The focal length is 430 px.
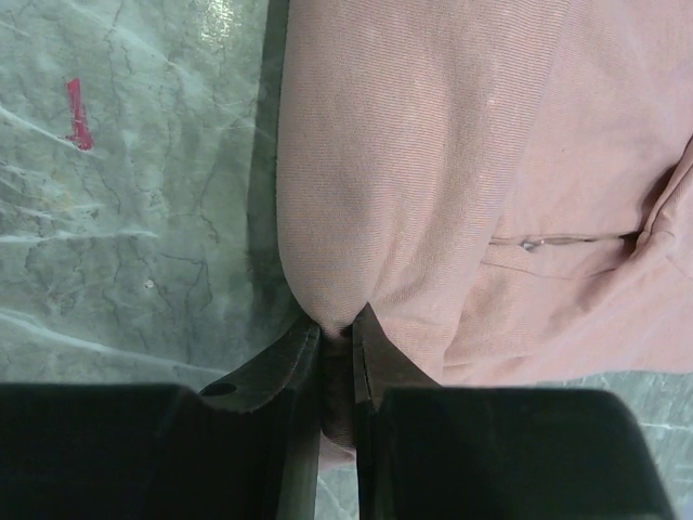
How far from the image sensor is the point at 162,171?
117mm

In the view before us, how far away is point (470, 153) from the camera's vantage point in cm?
12.8

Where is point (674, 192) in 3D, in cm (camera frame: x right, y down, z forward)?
(15.8, -3.2, 20.8)

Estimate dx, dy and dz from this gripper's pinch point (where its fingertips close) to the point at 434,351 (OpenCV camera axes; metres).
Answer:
(0.034, 0.016, 0.007)

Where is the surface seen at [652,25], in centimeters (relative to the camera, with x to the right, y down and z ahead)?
(12.2, -9.6, 17.3)

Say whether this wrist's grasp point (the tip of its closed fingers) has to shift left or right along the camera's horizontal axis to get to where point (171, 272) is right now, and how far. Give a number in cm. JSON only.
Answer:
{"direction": "left", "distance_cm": 5.0}

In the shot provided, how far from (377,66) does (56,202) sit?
91 millimetres

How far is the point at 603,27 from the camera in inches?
6.29

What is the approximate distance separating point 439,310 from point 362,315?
0.035 meters

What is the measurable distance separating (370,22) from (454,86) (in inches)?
1.14

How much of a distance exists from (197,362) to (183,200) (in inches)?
2.16

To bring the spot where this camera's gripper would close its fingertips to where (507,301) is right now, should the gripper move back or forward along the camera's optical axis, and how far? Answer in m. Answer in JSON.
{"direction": "forward", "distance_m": 0.032}

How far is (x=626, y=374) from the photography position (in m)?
0.291

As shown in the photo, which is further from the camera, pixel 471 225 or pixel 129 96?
pixel 471 225

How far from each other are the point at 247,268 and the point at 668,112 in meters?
0.198

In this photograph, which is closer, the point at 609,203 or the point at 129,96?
the point at 129,96

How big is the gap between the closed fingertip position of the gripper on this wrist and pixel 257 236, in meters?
0.038

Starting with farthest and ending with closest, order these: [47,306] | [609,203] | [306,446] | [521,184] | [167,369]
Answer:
1. [609,203]
2. [521,184]
3. [167,369]
4. [47,306]
5. [306,446]

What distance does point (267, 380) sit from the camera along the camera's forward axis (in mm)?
79

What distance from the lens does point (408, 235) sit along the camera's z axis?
0.132m

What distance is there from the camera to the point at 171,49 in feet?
0.355

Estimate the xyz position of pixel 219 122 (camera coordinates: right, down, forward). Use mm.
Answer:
(-38, -38, 119)

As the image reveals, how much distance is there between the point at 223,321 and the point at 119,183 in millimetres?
53

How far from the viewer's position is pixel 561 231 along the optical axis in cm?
18.9

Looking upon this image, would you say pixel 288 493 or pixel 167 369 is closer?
pixel 288 493

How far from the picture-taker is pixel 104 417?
0.032 m

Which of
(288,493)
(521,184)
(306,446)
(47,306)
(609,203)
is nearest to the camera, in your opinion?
(288,493)
